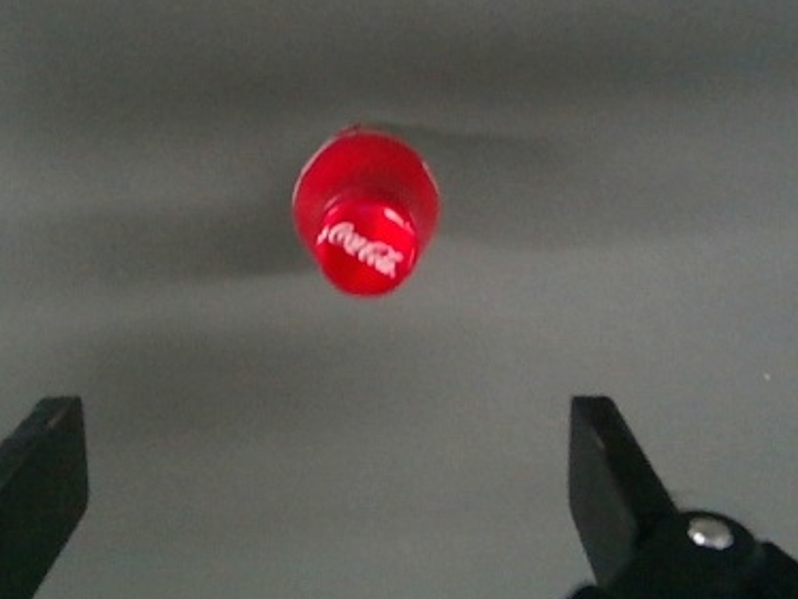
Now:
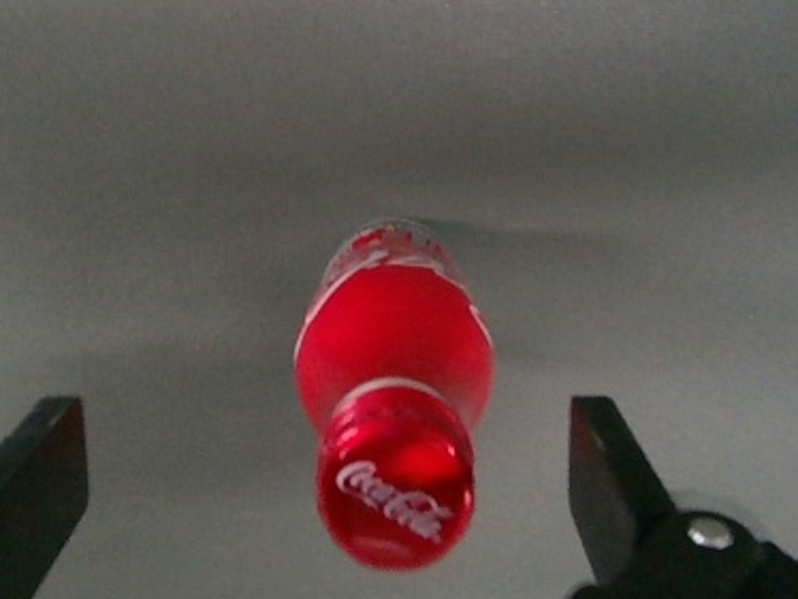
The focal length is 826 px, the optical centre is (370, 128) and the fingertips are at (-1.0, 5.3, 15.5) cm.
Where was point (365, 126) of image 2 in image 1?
[347, 48]
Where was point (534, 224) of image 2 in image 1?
[489, 129]
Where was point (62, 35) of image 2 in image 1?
out of view
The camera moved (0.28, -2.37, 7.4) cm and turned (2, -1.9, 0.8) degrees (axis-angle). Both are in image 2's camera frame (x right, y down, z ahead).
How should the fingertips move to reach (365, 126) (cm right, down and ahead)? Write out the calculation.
Same point in image 1: (347, 48)
Lens distortion: small
Without the rotation = (347, 48) rotated by (-2, 1.9, -0.8) degrees = (374, 77)
Parallax in y = 77 - 126 = -49 px
Pixels from centre = 77 - 128 = -51 px
Depth = (focal length * move down - pixels from centre * move ahead) / parallax = (826 * (-2.37) - (-51) * 7.4) / (-49) = (-1957.62 - (-377.4)) / (-49) = -1580.22 / (-49) = 32.2 cm
Right of the camera = (x - centre x) * depth / focal length = (365 - 370) * 32.2 / 826 = -0.2 cm
Down from the camera = (y - centre y) * depth / focal length = (126 - 128) * 32.2 / 826 = -0.1 cm
From the fingertips = (right, down, depth) - fingertips = (-0.2, -0.1, 32.2) - (-1.0, 5.3, 15.5) = (0.8, -5.4, 16.7) cm
Is that point where the fingertips would close? no
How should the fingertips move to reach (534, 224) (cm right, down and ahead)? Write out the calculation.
Same point in image 1: (489, 129)
Lens distortion: small
Without the rotation = (489, 129) rotated by (-2, 1.9, -0.8) degrees = (517, 156)
Parallax in y = 156 - 224 = -68 px
Pixels from centre = 156 - 128 = 28 px
Depth = (focal length * move down - pixels from centre * move ahead) / parallax = (826 * (-2.37) - 28 * 7.4) / (-68) = (-1957.62 - 207.2) / (-68) = -2164.82 / (-68) = 31.8 cm
Right of the camera = (x - centre x) * depth / focal length = (534 - 370) * 31.8 / 826 = 6.3 cm
Down from the camera = (y - centre y) * depth / focal length = (224 - 128) * 31.8 / 826 = 3.7 cm
From the fingertips = (right, down, depth) - fingertips = (6.3, 3.7, 31.8) - (-1.0, 5.3, 15.5) = (7.3, -1.6, 16.3) cm
Is that point where the fingertips would close? no
